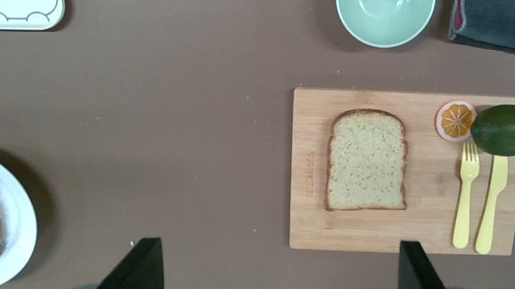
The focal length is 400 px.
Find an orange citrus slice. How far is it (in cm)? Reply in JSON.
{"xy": [455, 118], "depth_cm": 54.6}
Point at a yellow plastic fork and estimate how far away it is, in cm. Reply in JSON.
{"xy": [470, 156], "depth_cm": 55.3}
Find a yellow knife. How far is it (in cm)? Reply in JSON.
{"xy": [498, 175], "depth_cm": 56.2}
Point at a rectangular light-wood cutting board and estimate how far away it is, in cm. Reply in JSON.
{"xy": [434, 159], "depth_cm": 56.2}
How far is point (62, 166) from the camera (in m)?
0.585
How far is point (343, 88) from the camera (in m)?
0.558
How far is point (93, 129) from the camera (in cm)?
57.4
